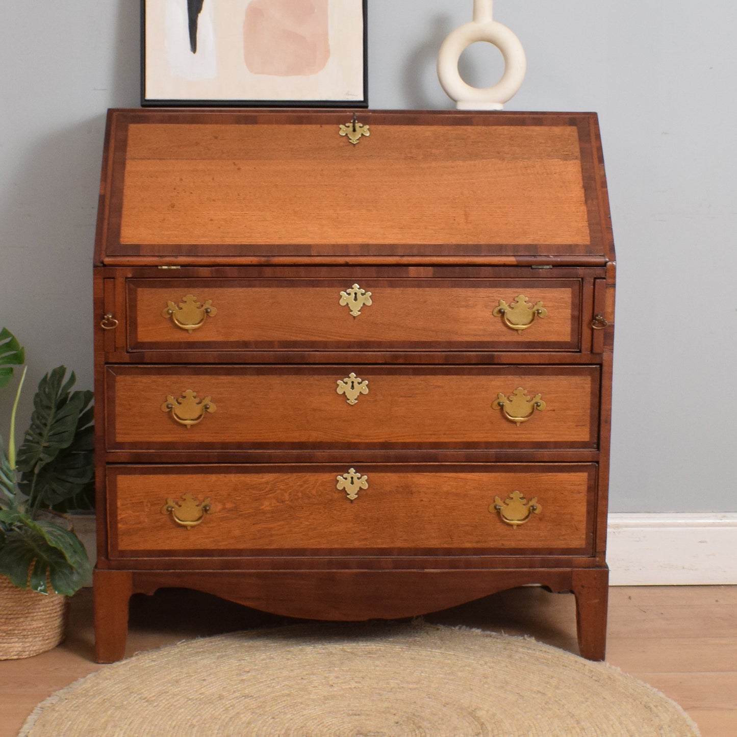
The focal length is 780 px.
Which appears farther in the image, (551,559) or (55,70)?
(55,70)

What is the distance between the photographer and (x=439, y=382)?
1.79 meters

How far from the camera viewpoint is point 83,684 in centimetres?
175

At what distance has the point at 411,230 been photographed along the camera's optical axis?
1785 millimetres

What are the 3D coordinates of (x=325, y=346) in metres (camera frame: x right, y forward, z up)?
(-0.10, 1.77, 0.05)

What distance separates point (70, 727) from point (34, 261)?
1312 millimetres

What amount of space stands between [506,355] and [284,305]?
20.3 inches

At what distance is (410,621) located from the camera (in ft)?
6.79

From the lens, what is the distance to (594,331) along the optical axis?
1769 millimetres

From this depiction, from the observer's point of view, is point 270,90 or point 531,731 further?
point 270,90

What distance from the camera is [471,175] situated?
1.85 m

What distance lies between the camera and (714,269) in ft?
7.68

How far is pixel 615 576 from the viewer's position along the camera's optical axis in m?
2.40

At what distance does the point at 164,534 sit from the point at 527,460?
863 millimetres

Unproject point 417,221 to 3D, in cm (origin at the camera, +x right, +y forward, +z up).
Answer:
(11, 180, 34)

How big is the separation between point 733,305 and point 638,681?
3.86 feet

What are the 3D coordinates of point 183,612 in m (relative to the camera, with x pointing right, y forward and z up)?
(-0.51, 2.16, -0.68)

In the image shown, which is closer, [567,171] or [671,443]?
[567,171]

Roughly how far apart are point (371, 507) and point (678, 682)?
0.81 m

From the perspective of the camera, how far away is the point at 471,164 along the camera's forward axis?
1.86 metres

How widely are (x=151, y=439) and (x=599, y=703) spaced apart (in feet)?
3.78
